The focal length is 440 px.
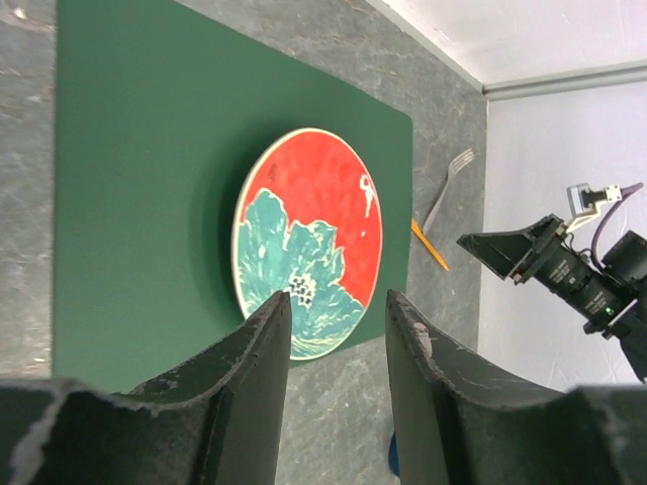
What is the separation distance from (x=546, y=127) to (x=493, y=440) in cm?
91.5

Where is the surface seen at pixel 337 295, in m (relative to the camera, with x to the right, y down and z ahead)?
(0.015, 0.056, 0.465)

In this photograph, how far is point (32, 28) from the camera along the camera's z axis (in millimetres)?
250

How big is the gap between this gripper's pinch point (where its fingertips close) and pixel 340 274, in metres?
0.32

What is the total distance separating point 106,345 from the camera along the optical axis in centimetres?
29.2

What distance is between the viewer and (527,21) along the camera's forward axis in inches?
24.10

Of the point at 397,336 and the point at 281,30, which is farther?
the point at 281,30

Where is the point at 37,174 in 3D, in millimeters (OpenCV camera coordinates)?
(-164, -39, 256)

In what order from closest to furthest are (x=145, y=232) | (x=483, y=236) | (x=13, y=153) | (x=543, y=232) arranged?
(x=13, y=153), (x=145, y=232), (x=543, y=232), (x=483, y=236)

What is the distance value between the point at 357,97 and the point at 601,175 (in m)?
0.55

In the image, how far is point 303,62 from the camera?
0.43 m

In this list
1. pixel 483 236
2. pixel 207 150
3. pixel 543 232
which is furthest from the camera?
pixel 483 236

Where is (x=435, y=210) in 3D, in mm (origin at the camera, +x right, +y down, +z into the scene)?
(175, -50, 676)

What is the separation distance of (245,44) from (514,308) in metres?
0.74

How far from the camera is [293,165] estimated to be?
39.7cm

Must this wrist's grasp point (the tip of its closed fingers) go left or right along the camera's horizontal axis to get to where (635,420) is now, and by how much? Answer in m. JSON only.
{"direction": "right", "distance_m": 0.018}

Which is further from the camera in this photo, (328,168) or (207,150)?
(328,168)

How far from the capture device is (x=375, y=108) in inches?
20.87

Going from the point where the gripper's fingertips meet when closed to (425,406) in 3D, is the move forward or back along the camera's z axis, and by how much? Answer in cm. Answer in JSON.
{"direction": "back", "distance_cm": 7.4}

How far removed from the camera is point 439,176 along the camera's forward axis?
69.1 centimetres

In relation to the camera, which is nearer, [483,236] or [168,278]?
[168,278]

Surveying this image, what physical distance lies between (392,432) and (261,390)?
58.5 cm

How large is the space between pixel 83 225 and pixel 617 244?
1.872ft

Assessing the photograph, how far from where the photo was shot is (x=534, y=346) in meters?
0.85

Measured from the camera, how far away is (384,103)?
1.796 feet

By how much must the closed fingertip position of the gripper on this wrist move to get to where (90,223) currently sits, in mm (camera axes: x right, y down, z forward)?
(-151, -31, 131)

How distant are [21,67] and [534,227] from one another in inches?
20.31
